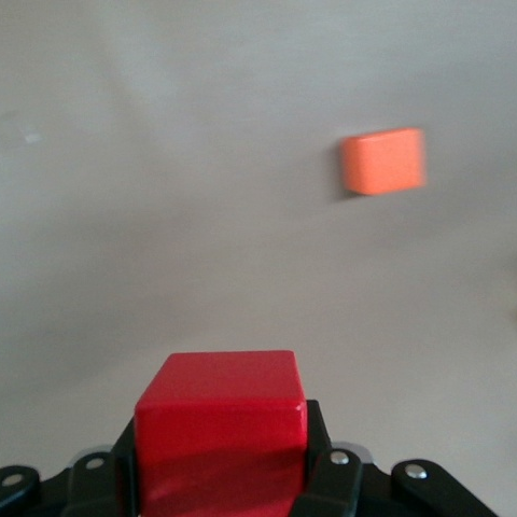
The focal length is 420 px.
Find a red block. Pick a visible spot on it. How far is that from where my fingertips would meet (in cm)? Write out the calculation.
Where the fingertips would meet: pixel (230, 420), depth ≈ 16.4 cm
Red block: pixel (221, 419), depth ≈ 12.0 cm
Ahead = object depth - fingertip depth = 12.0 - 16.4 = -4.4 cm
Right of the fingertips ≈ 0.0 cm
Down from the fingertips ≈ -1.7 cm
Total distance = sqrt(ahead^2 + right^2 + down^2) = sqrt((-4.4)^2 + 0.0^2 + (-1.7)^2) = 4.7 cm
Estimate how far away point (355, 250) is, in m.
0.420
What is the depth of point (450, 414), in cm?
49.9
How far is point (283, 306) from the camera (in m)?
0.426
